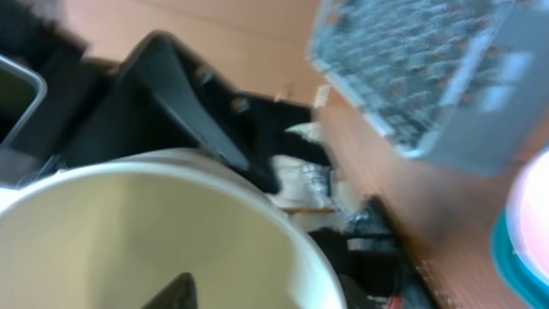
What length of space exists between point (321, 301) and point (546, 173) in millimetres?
300

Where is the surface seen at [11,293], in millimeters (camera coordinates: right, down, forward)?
(-74, 39, 91)

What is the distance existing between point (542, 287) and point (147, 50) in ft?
1.273

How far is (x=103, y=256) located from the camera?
113mm

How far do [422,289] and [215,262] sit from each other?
405mm

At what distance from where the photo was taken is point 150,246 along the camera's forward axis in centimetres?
12.1

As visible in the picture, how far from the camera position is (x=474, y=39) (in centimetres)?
44.1

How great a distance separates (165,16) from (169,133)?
714 millimetres

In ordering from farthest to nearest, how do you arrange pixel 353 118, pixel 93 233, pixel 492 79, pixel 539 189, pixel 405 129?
pixel 353 118 > pixel 405 129 > pixel 492 79 > pixel 539 189 > pixel 93 233

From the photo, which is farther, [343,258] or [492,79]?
[343,258]

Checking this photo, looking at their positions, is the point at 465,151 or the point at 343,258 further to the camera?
the point at 343,258

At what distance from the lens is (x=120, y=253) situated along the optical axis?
0.117 meters

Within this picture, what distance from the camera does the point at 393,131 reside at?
43.5 centimetres

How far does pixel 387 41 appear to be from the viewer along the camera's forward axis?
601 mm

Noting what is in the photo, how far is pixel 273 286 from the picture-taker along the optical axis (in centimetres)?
11.0

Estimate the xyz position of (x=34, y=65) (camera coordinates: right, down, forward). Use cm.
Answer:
(-9.5, -3.5, 13.2)

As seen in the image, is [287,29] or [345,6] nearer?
[345,6]

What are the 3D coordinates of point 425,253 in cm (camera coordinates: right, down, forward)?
(20.5, 13.5, 47.0)

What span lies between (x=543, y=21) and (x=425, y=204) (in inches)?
10.19

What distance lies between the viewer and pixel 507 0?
29.9 centimetres

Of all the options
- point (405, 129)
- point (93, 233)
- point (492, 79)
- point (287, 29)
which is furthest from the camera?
point (287, 29)

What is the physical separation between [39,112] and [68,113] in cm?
1.1

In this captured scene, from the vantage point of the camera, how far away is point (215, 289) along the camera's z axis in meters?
0.121
